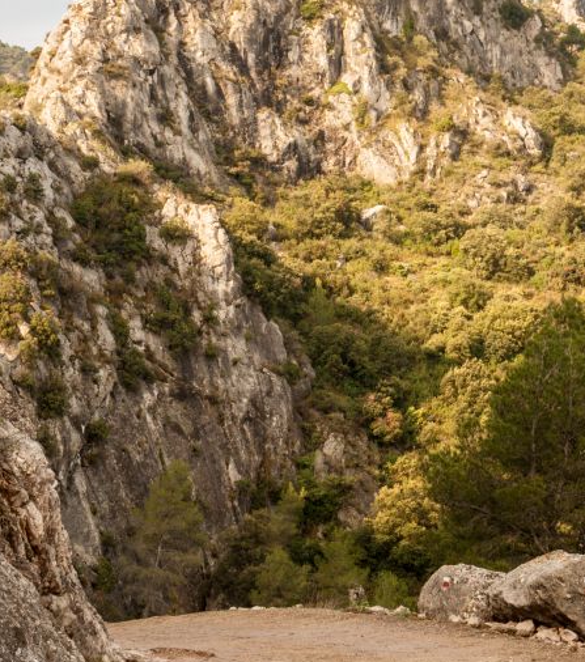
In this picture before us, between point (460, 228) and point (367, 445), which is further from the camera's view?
point (460, 228)

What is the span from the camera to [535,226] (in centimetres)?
7133

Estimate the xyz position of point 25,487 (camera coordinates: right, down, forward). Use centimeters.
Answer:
(-304, 178, 968)

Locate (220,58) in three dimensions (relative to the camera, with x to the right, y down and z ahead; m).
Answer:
(-6.52, -24.76, 79.16)

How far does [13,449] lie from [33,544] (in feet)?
3.66

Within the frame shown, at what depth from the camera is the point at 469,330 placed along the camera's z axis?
55470mm

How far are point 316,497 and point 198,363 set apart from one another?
11.3 metres

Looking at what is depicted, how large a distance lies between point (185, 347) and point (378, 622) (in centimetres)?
3214

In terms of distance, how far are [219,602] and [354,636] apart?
63.6ft

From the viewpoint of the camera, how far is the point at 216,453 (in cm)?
4573

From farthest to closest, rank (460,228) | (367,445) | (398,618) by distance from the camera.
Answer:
(460,228) → (367,445) → (398,618)

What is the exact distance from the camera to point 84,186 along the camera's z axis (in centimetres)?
5499

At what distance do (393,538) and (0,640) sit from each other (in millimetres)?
26125

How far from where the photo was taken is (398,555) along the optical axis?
30459 mm

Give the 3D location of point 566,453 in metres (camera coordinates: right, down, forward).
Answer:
(6.37, 2.85, 19.60)

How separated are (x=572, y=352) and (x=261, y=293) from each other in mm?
38093

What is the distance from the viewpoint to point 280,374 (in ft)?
173

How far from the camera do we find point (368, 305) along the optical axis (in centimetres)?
6163

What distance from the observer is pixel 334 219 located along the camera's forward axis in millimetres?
72058

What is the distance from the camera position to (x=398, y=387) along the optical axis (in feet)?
175

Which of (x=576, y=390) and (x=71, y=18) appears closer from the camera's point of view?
(x=576, y=390)

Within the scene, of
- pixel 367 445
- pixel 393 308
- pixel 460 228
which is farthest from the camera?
pixel 460 228

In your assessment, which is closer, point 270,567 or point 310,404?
point 270,567
